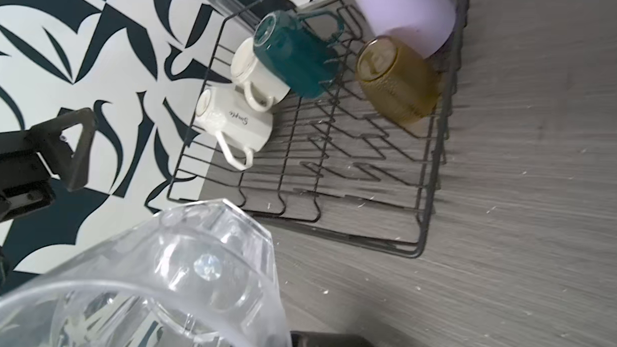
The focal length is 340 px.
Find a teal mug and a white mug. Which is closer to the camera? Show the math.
Teal mug: at (290, 49), depth ≈ 44.3 cm
White mug: at (240, 127), depth ≈ 52.9 cm
Depths: 44.3 < 52.9
Closer to the camera: teal mug
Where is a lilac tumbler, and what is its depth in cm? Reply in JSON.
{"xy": [405, 3], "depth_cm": 33.9}
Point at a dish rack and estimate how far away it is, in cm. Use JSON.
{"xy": [341, 179], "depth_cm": 46.2}
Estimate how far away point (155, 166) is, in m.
0.719
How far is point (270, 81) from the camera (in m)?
0.541
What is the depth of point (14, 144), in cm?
29.3
